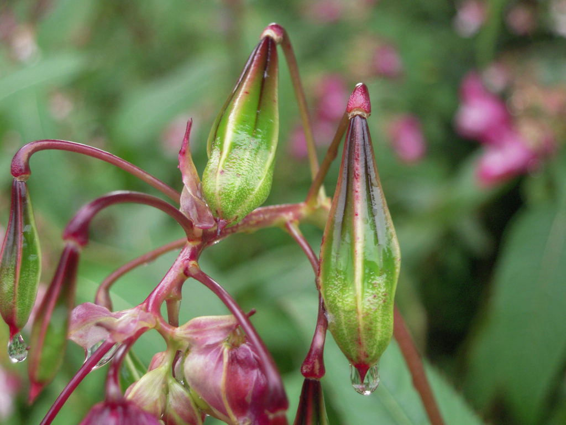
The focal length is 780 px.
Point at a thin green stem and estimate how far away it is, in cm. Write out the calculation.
Pixel: (327, 161)
Edge pixels: (309, 205), (347, 115)
Size in the image = √((347 - 309)² + (205 - 115)²) = 98 px
Real size ≈ 1.1 cm
Depth = focal length × real size / size in the image = 780 × 1.1 / 98 = 8.8 cm
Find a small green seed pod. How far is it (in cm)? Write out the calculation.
Pixel: (359, 252)
Edge pixels: (357, 87), (363, 393)
Size in the image = √((363 - 357)² + (393 - 87)²) = 306 px
Real size ≈ 2.9 cm
Depth = focal length × real size / size in the image = 780 × 2.9 / 306 = 7.4 cm
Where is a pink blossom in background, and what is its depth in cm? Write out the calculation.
Pixel: (498, 134)
Edge pixels: (460, 88), (528, 169)
Size in the image = √((528 - 460)² + (169 - 88)²) = 106 px
Real size ≈ 3.0 cm
Depth = focal length × real size / size in the image = 780 × 3.0 / 106 = 22.1 cm
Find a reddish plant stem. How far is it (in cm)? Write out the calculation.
Pixel: (89, 151)
Edge pixels: (16, 152), (180, 194)
Size in the image = √((180 - 16)² + (194 - 152)²) = 169 px
Real size ≈ 1.7 cm
Depth = focal length × real size / size in the image = 780 × 1.7 / 169 = 7.8 cm
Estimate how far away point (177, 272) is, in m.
0.079
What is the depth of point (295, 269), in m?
0.207
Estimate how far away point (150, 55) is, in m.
0.323
